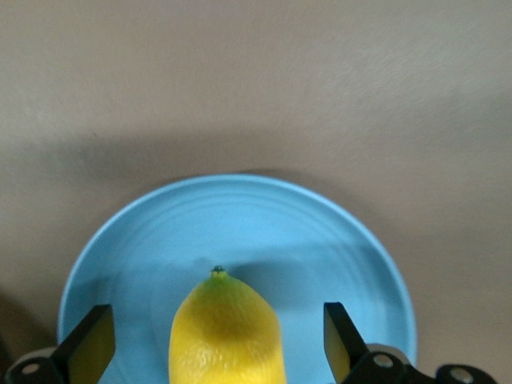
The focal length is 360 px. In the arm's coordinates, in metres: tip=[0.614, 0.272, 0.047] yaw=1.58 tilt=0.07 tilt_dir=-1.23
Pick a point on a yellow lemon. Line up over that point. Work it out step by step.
Yellow lemon: pixel (227, 337)
Where the gripper would land: (222, 296)
Error right in the picture ≈ 0.004 m
Error up in the picture ≈ -0.011 m
Picture right, in the arm's axes = (cos(yaw), sin(yaw)) = (cos(1.58), sin(1.58)) = (-0.009, 1.000)
Picture up, in the arm's axes = (-sin(yaw), cos(yaw)) = (-1.000, -0.009)
Move = error right × picture right + error up × picture up = 0.004 × (-0.009, 1.000) + (-0.011) × (-1.000, -0.009) = (0.011, 0.004) m
Target = tip + move = (0.614, 0.272) + (0.011, 0.004) = (0.625, 0.276) m
Length of the move = √(0.011² + 0.004²) = 0.012 m
Lined up before the move (within 0.02 m)? 0.012 < 0.02, so yes
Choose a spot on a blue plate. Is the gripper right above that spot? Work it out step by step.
Blue plate: pixel (241, 222)
Where the gripper would land: (222, 296)
Error right in the picture ≈ 0.007 m
Error up in the picture ≈ 0.029 m
Picture right, in the arm's axes = (cos(yaw), sin(yaw)) = (cos(1.58), sin(1.58)) = (-0.009, 1.000)
Picture up, in the arm's axes = (-sin(yaw), cos(yaw)) = (-1.000, -0.009)
Move = error right × picture right + error up × picture up = 0.007 × (-0.009, 1.000) + 0.029 × (-1.000, -0.009) = (-0.029, 0.007) m
Target = tip + move = (0.614, 0.272) + (-0.029, 0.007) = (0.585, 0.279) m
Length of the move = √((-0.029)² + 0.007²) = 0.030 m
Lined up (within 0.02 m)? 0.030 ≥ 0.02, so no
